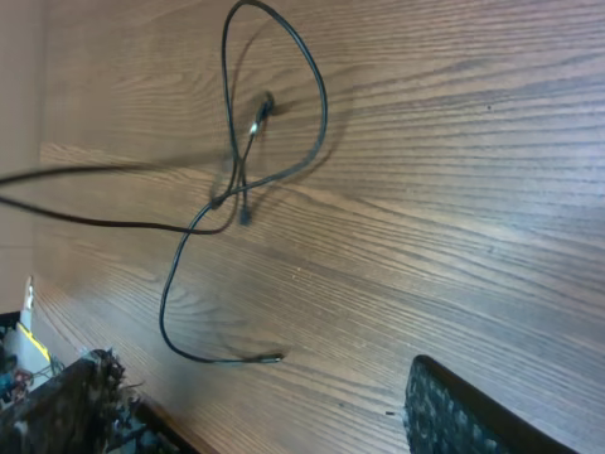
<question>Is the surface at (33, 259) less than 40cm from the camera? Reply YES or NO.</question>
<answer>NO</answer>
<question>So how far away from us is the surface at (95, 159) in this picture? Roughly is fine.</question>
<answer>67cm</answer>
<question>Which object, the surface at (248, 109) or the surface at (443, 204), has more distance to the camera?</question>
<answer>The surface at (248, 109)</answer>
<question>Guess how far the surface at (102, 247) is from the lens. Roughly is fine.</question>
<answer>66cm</answer>
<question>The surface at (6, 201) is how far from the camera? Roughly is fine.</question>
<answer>79cm</answer>
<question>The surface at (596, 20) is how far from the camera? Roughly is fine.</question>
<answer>28cm</answer>
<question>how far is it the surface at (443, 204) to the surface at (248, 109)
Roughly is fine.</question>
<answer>24cm</answer>
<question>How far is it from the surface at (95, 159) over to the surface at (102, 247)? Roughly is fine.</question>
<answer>15cm</answer>
